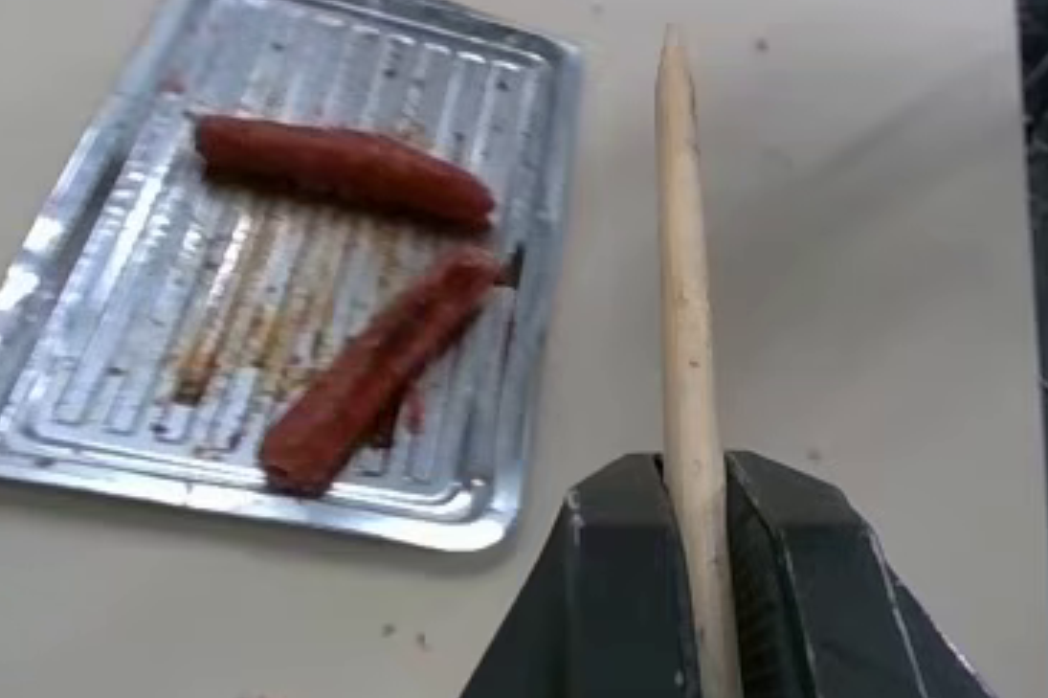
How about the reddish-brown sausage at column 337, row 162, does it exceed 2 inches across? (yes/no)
no

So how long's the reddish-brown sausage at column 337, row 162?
3.4 inches

